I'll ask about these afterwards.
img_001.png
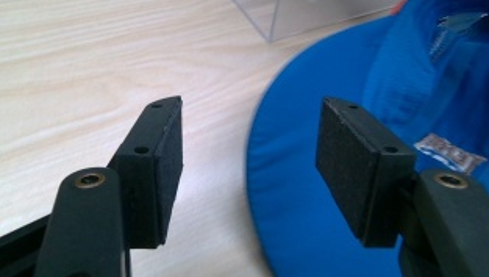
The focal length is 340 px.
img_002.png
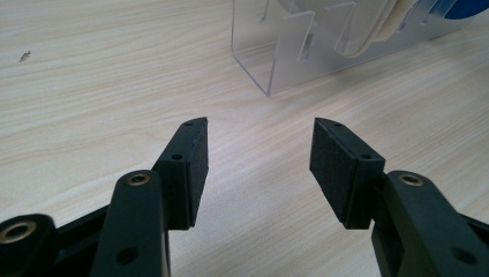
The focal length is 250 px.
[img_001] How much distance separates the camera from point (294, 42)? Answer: Approx. 0.236 m.
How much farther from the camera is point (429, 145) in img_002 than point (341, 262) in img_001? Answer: 0.055 m.
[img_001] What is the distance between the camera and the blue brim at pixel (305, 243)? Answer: Approx. 0.141 m.
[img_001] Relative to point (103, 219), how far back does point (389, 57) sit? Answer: Approx. 0.137 m.
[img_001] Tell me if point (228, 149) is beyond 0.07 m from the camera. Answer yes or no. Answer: Yes.
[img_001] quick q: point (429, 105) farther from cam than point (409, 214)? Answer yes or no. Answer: Yes.
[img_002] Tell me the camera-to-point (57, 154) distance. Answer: Approx. 0.163 m.
